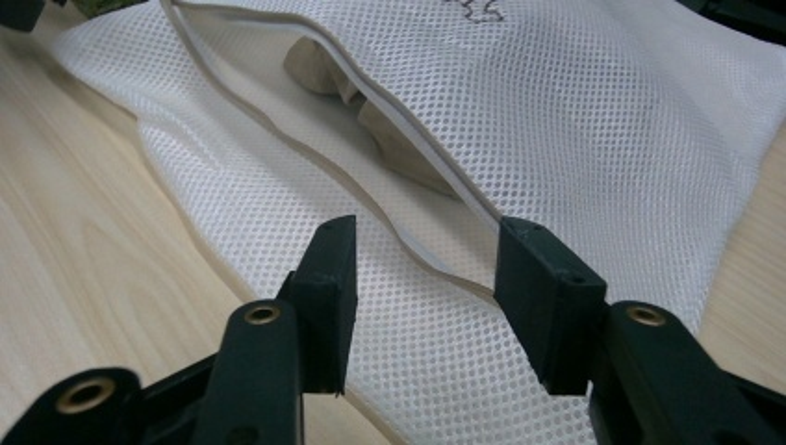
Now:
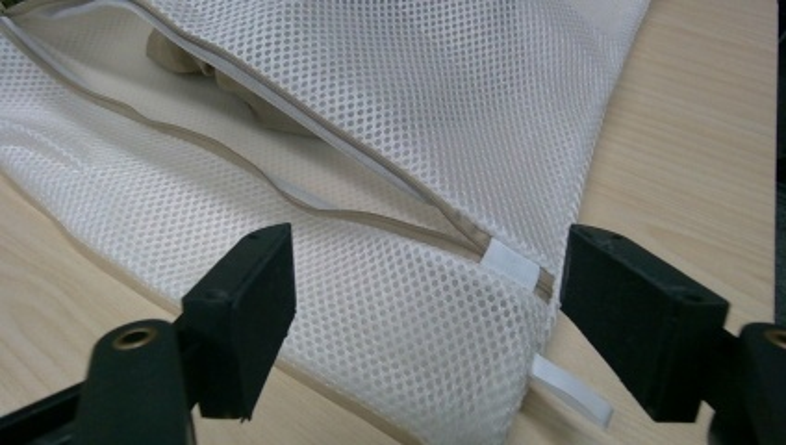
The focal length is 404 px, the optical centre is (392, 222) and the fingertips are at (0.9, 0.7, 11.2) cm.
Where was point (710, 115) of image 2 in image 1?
out of view
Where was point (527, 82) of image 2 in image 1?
[661, 192]
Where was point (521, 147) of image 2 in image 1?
[647, 258]
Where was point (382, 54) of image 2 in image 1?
[539, 137]
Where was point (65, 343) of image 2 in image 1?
[175, 342]
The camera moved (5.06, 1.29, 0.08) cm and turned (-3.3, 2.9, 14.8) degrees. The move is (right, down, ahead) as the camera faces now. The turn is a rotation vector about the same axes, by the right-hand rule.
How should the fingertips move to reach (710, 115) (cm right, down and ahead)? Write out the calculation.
In image 1: out of view, so can't triangulate
Estimated depth ≈ 26.2 cm
Right of the camera ≈ 20.9 cm
Down from the camera ≈ -7.0 cm
Offset = (right, down, depth) - fingertips = (20.9, -7.0, 26.2) - (0.9, 0.7, 11.2) = (20.0, -7.7, 15.0) cm
Between the fingers? no
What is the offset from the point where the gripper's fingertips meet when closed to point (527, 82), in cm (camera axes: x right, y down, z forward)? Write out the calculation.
In image 1: (661, 192)
Lens distortion: small
With the camera's turn undone = (661, 192) rotated by (3.3, -2.9, -14.8) degrees = (616, 106)
Parallax in x = 616 - 527 = 89 px
Pixels from centre = 616 - 392 = 224 px
Depth = (focal length × move right - pixels from centre × move ahead) / parallax = (404 × 5.06 - 224 × 0.08) / 89 = (2044.24 - 17.92) / 89 = 2026.32 / 89 = 22.8 cm
Right of the camera = (x - centre x) × depth / focal length = (527 - 392) × 22.8 / 404 = 7.6 cm
Down from the camera = (y - centre y) × depth / focal length = (82 - 222) × 22.8 / 404 = -7.9 cm
Offset = (right, down, depth) - fingertips = (7.6, -7.9, 22.8) - (0.9, 0.7, 11.2) = (6.7, -8.6, 11.6) cm
Between the fingers? no
